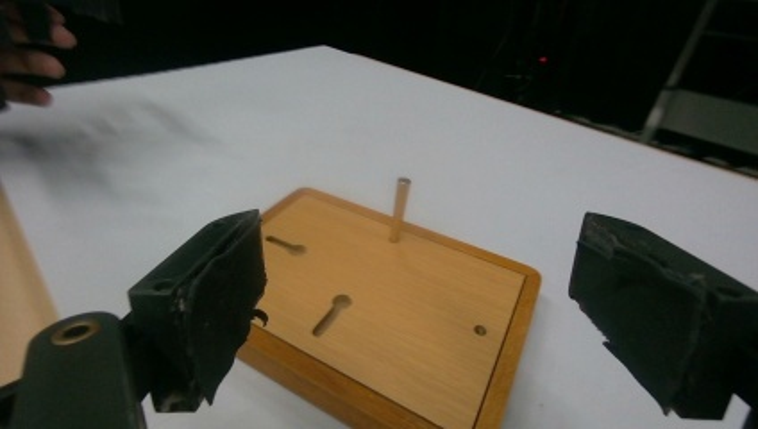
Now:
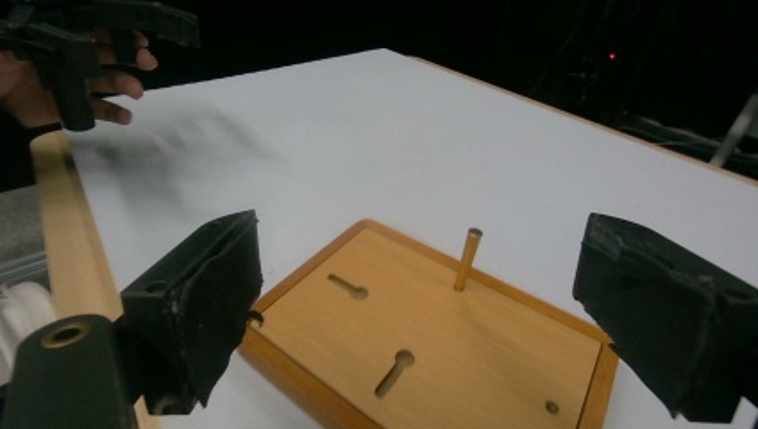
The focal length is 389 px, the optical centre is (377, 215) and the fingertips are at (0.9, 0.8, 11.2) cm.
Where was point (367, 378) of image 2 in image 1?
[304, 320]
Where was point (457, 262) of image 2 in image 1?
[391, 218]
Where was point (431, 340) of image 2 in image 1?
[368, 285]
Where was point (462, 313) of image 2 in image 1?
[397, 261]
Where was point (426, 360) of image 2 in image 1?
[363, 301]
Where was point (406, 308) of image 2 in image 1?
[344, 260]
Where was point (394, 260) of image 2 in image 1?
[331, 220]
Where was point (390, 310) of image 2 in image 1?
[328, 262]
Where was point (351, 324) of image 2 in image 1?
[288, 277]
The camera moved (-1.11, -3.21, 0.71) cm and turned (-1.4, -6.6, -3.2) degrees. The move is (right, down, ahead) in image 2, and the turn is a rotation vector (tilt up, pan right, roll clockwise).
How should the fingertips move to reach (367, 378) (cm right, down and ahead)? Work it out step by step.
In image 1: (304, 320)
Lens distortion: small
Corrected for the turn = (304, 320) rotated by (1.4, 6.6, 3.2) degrees = (345, 305)
Parallax in y = 305 - 378 = -73 px
Pixels from centre = 305 - 215 = 90 px
Depth = (focal length × move down - pixels from centre × move ahead) / parallax = (389 × (-3.21) - 90 × 0.71) / (-73) = (-1248.69 - 63.9) / (-73) = -1312.59 / (-73) = 18.0 cm
Right of the camera = (x - centre x) × depth / focal length = (367 - 377) × 18.0 / 389 = -0.5 cm
Down from the camera = (y - centre y) × depth / focal length = (378 - 215) × 18.0 / 389 = 7.5 cm
Offset = (right, down, depth) - fingertips = (-0.5, 7.5, 18.0) - (0.9, 0.8, 11.2) = (-1.4, 6.7, 6.8) cm
Would the fingertips close on that exact spot? no
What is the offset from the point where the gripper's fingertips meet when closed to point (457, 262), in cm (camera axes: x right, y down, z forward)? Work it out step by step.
In image 1: (391, 218)
Lens distortion: small
Corrected for the turn = (391, 218) rotated by (1.4, 6.6, 3.2) degrees = (436, 211)
Parallax in y = 211 - 262 = -51 px
Pixels from centre = 211 - 215 = -4 px
Depth = (focal length × move down - pixels from centre × move ahead) / parallax = (389 × (-3.21) - (-4) × 0.71) / (-51) = (-1248.69 - (-2.84)) / (-51) = -1245.85 / (-51) = 24.4 cm
Right of the camera = (x - centre x) × depth / focal length = (457 - 377) × 24.4 / 389 = 5.0 cm
Down from the camera = (y - centre y) × depth / focal length = (262 - 215) × 24.4 / 389 = 2.9 cm
Offset = (right, down, depth) - fingertips = (5.0, 2.9, 24.4) - (0.9, 0.8, 11.2) = (4.1, 2.1, 13.2) cm
Would the fingertips close on that exact spot? no
